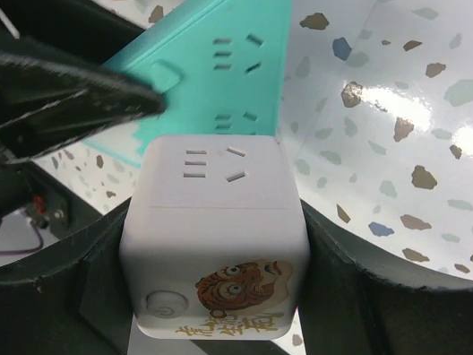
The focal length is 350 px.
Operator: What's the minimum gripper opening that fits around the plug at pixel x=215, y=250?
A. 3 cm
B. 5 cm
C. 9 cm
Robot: B
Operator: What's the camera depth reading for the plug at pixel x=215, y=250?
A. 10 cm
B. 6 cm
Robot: A
